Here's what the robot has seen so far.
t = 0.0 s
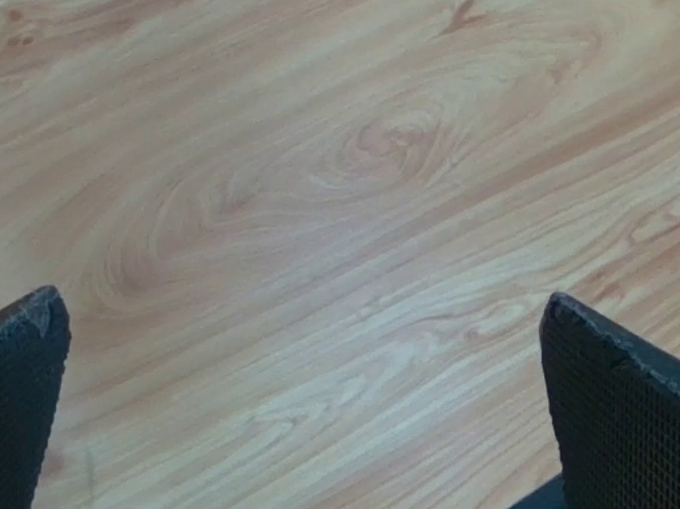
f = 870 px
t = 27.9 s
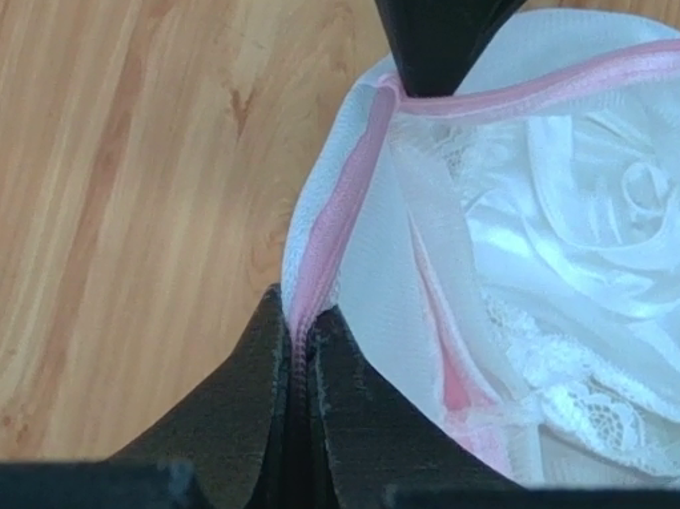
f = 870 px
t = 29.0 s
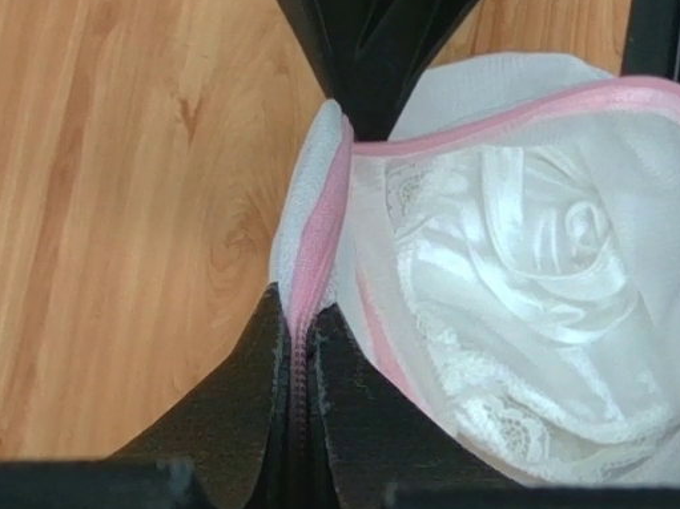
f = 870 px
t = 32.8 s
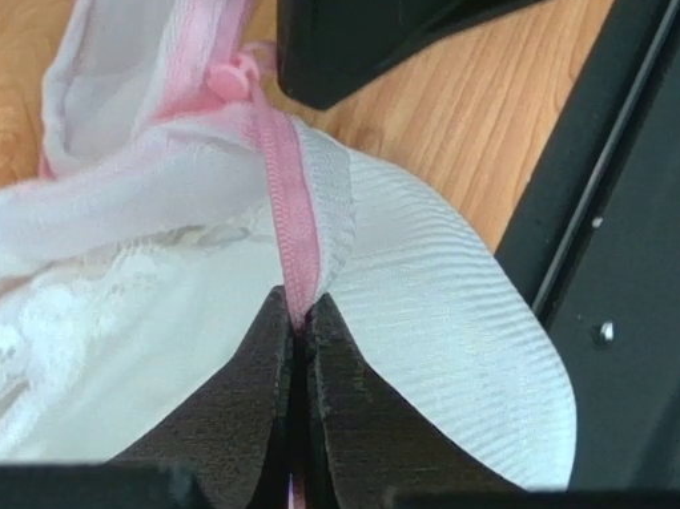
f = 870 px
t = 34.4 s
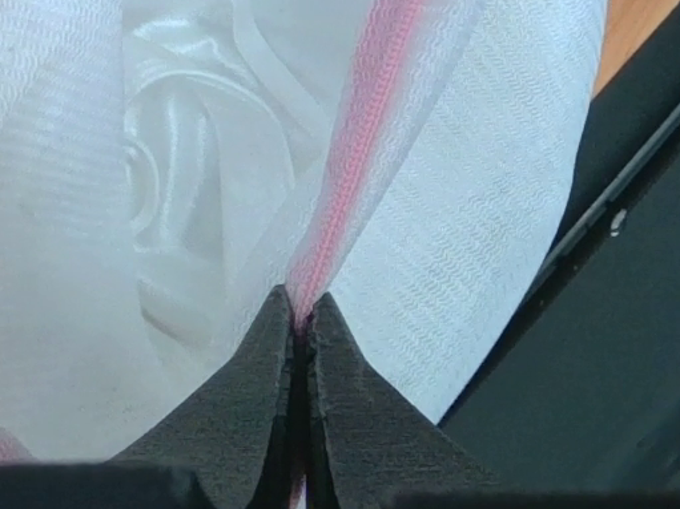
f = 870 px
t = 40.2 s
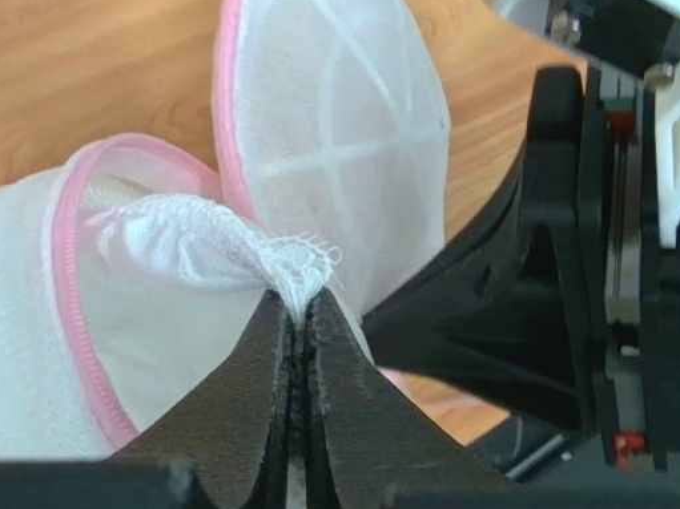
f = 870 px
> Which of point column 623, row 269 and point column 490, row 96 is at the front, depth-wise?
point column 623, row 269
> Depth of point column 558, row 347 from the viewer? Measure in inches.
9.6 inches
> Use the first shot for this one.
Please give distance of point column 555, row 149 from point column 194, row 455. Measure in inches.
8.3 inches
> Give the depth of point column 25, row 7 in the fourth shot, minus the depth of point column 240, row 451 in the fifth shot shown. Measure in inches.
7.7 inches
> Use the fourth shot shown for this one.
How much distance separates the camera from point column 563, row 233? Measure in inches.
12.0 inches
